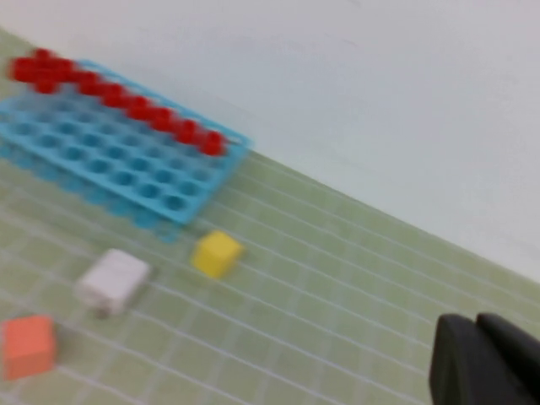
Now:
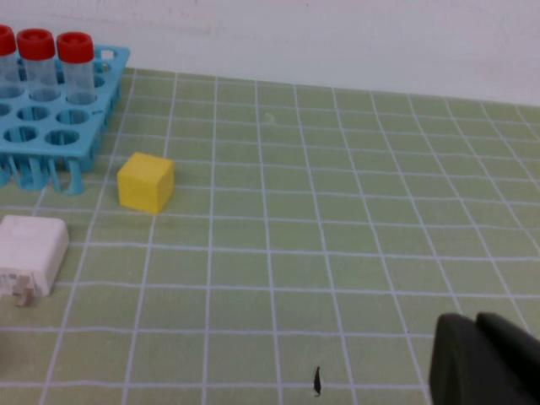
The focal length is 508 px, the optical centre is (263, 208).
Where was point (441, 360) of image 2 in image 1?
on the gripper
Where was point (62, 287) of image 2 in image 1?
[129, 313]
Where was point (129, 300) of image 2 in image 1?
[168, 341]
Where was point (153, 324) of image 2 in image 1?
[176, 366]
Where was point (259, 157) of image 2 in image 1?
[310, 261]
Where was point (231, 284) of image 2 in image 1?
[242, 359]
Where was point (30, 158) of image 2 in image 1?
[146, 209]
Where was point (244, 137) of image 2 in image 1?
[306, 239]
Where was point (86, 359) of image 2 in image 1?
[124, 372]
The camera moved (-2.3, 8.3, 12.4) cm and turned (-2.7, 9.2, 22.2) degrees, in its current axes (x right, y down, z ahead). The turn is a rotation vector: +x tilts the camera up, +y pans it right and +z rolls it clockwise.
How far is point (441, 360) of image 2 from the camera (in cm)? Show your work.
Same point in image 1: it moves with the camera, so can't triangulate
Depth ~ 10.8 cm
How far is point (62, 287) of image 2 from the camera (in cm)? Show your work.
Same point in image 1: (129, 313)
Lens distortion: small
With the camera's turn undone = (129, 313) rotated by (2.7, -9.2, -22.2) degrees = (90, 354)
Shift in y = 354 - 287 = 67 px
Pixels from centre = 354 - 208 = 146 px
Depth = (focal length * move down - pixels from centre * move ahead) / shift = (508 * 8.3 - 146 * 12.4) / 67 = (4216.4 - 1810.4) / 67 = 2406 / 67 = 35.9 cm
